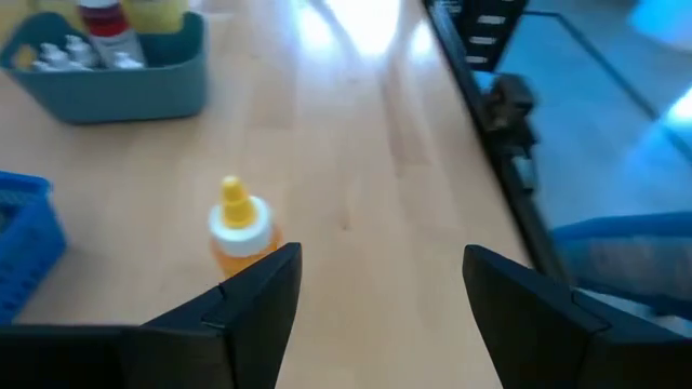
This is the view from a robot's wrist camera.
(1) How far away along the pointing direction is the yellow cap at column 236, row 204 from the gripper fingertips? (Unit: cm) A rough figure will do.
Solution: 5
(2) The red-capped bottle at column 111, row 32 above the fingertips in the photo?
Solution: yes
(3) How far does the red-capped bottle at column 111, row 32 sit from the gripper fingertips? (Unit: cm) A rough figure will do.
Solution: 33
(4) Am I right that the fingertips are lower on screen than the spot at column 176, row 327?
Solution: no
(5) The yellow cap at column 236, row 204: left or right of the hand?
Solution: left
